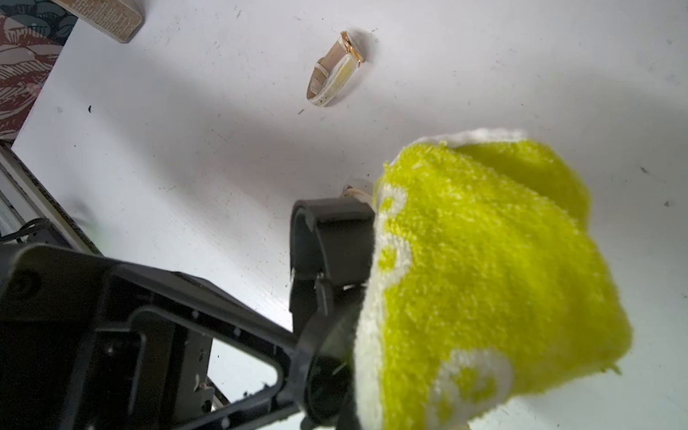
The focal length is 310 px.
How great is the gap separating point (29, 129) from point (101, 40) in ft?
0.594

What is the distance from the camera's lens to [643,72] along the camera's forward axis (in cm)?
23.2

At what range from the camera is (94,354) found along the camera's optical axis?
0.104 metres

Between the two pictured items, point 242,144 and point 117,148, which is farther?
point 117,148

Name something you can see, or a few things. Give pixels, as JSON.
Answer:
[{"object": "black-strapped watch", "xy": [328, 237]}, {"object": "yellow-green terry cloth", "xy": [481, 290]}]

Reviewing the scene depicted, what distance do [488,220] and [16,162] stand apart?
0.743 meters

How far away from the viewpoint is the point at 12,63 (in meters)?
0.545

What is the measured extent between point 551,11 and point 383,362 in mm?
331

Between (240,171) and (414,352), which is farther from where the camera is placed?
(240,171)

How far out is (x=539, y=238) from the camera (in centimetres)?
7.6

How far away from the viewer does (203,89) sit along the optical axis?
0.406 m

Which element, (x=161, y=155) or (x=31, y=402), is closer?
(x=31, y=402)

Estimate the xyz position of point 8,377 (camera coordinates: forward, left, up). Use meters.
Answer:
(0.102, 0.101, -0.046)

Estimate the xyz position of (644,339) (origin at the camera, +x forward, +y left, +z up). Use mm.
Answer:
(212, -228, -88)

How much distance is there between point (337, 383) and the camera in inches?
4.03

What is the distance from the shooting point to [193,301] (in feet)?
0.361

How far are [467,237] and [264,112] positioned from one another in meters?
0.334

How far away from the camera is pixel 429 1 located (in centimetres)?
30.7
